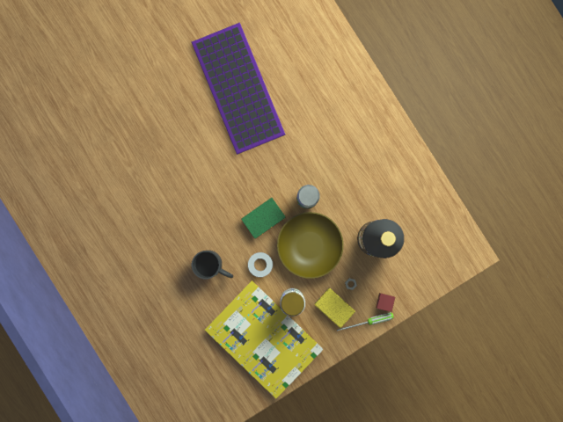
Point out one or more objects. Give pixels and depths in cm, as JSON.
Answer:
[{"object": "block", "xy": [385, 302], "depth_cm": 234.1}, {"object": "bottle", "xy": [381, 238], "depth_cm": 207.4}]

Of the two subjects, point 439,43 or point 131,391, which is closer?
point 131,391

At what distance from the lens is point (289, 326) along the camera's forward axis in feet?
7.726

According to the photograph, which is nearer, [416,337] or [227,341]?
[227,341]

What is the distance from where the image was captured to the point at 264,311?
2.356 m

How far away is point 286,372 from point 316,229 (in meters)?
0.356

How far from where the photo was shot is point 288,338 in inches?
92.68

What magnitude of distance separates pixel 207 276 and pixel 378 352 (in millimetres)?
1109

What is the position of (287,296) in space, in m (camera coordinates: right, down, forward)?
(0.013, 0.200, 2.250)

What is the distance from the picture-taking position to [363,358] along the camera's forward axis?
330.5 centimetres

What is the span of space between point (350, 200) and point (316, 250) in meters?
0.149

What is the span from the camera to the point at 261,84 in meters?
2.381

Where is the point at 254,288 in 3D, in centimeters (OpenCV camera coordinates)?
(-6.6, 19.0, 235.8)

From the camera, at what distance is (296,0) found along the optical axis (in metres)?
2.400

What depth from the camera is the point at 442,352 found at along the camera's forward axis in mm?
3304

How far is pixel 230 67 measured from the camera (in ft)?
7.806

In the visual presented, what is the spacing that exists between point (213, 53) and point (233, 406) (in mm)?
873
